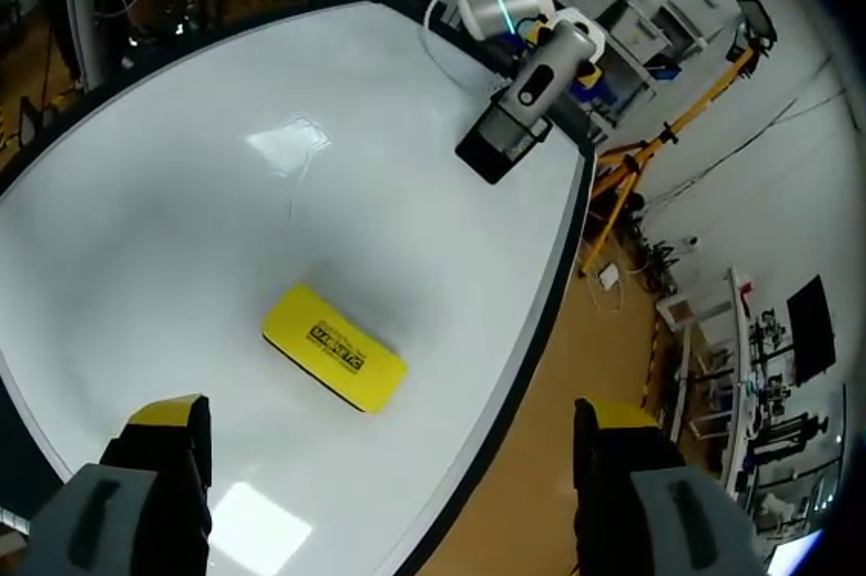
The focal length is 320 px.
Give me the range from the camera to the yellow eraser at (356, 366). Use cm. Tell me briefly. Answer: From the lens, the yellow eraser at (356, 366) is about 22.8 cm away.
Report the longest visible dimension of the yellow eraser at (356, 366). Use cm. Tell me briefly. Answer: Taking its longest dimension, the yellow eraser at (356, 366) measures about 10.8 cm.
